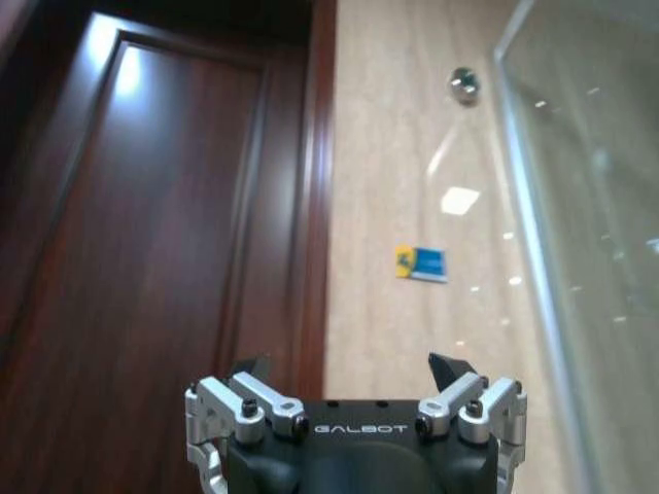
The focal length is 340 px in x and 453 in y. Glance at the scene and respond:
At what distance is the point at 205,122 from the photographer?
34.98 inches

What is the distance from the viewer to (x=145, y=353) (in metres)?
0.67

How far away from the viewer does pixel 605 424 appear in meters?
0.61

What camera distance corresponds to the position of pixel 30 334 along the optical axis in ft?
2.18

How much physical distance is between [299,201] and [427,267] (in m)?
0.31

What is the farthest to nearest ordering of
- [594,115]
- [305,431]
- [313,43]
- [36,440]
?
1. [313,43]
2. [594,115]
3. [36,440]
4. [305,431]

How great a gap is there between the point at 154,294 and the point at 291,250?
0.990ft

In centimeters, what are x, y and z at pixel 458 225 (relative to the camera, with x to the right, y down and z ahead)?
(30.5, -4.7, 80.9)

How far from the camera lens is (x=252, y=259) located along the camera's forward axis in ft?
2.51

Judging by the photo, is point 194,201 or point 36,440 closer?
point 36,440

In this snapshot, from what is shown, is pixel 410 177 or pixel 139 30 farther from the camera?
pixel 139 30

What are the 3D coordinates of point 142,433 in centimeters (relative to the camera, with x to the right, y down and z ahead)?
(-35.8, 25.7, 62.4)

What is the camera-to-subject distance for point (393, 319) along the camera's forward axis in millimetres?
684

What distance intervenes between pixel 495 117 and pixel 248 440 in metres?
1.05

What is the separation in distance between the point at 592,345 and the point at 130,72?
121.5cm

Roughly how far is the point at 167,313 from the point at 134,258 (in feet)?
0.42

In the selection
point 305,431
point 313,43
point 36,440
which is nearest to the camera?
point 305,431

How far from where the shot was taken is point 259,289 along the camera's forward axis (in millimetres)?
737

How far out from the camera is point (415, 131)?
2.928 feet

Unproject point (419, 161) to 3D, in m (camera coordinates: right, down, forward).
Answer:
(0.222, -0.175, 0.858)

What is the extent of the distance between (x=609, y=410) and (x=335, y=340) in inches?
20.26

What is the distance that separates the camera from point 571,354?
2.283 feet
